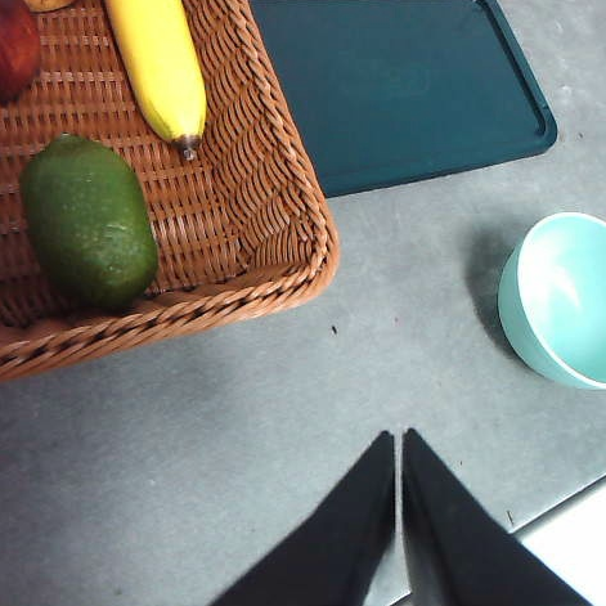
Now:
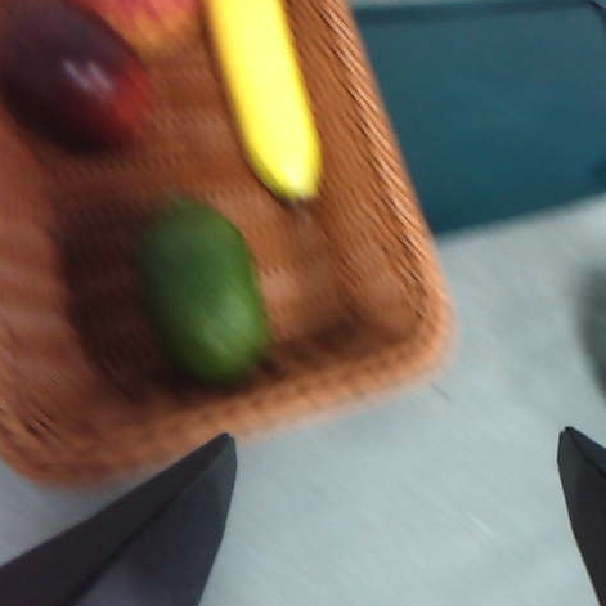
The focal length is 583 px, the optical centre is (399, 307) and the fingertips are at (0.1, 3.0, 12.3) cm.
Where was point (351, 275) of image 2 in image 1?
[240, 213]
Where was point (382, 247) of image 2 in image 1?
[270, 183]
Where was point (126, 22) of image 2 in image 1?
out of view
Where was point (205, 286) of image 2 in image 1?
[93, 211]
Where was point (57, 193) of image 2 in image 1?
out of view
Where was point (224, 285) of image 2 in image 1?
[112, 211]
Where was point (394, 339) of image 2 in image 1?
[281, 266]
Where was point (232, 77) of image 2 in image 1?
[124, 28]
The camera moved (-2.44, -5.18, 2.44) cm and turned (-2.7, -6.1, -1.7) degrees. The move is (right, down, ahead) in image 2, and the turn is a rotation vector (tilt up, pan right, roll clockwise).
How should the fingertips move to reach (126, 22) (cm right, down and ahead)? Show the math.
Same point in image 1: out of view, so can't triangulate
Depth by eye: about 27.5 cm
Right of the camera = (x - centre x) * depth / focal length = (126 - 399) * 27.5 / 583 = -12.9 cm
Down from the camera = (y - centre y) * depth / focal length = (22 - 307) * 27.5 / 583 = -13.4 cm
Offset = (right, down, depth) - fingertips = (-12.9, -13.4, 27.5) - (0.1, 3.0, 12.3) = (-13.0, -16.4, 15.2) cm
Between the fingers? no
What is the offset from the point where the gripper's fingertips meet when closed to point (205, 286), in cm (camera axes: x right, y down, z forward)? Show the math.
Same point in image 1: (93, 211)
Lens distortion: small
With the camera's turn undone = (93, 211) rotated by (2.7, 6.1, 1.7) degrees = (169, 180)
Disparity in y = 180 - 286 = -106 px
Pixels from centre = 180 - 307 = -127 px
Depth = (focal length * move down - pixels from centre * move ahead) / disparity = (583 * (-5.18) - (-127) * 2.44) / (-106) = (-3019.94 - (-309.88)) / (-106) = -2710.06 / (-106) = 25.6 cm
Right of the camera = (x - centre x) * depth / focal length = (205 - 399) * 25.6 / 583 = -8.5 cm
Down from the camera = (y - centre y) * depth / focal length = (286 - 307) * 25.6 / 583 = -0.9 cm
Offset = (right, down, depth) - fingertips = (-8.5, -0.9, 25.6) - (0.1, 3.0, 12.3) = (-8.6, -3.9, 13.3) cm
Between the fingers? no
